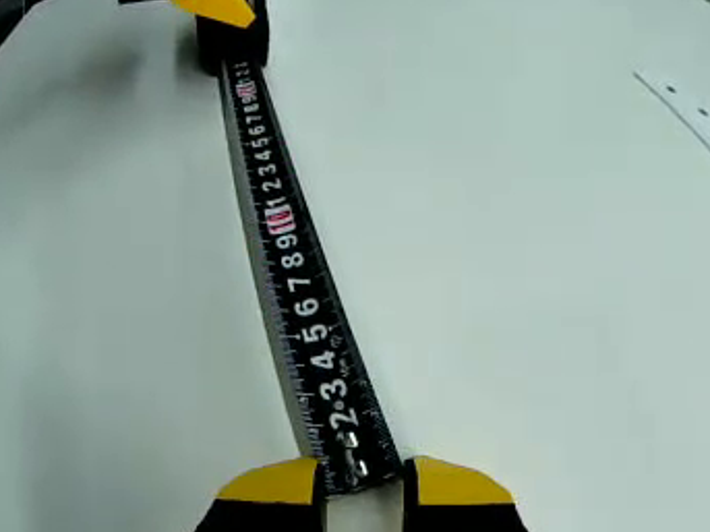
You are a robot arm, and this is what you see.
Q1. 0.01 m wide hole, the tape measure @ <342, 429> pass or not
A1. no

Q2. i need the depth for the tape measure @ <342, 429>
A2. 0.116 m

